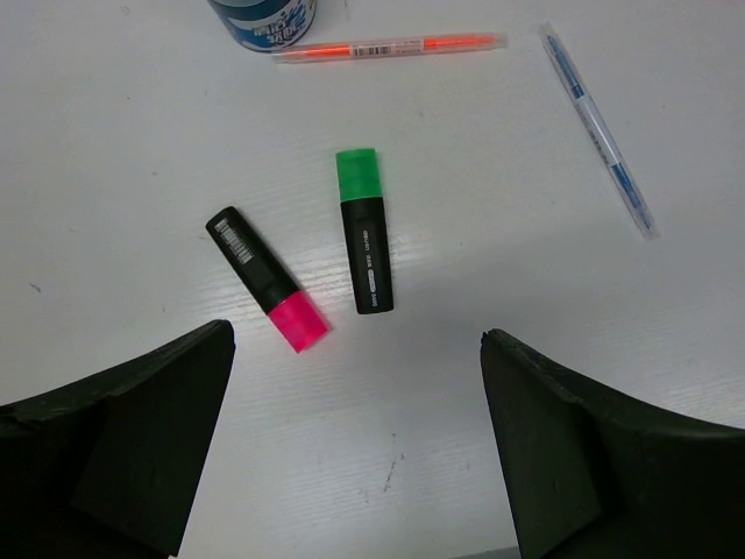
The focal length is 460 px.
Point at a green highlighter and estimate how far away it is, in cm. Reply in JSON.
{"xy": [363, 209], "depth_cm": 28.7}
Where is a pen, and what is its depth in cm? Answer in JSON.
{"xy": [588, 111], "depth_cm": 28.9}
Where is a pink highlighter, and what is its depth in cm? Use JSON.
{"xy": [288, 308], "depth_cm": 29.1}
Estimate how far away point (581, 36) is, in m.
0.292
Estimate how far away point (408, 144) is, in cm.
29.9
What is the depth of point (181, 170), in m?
0.309
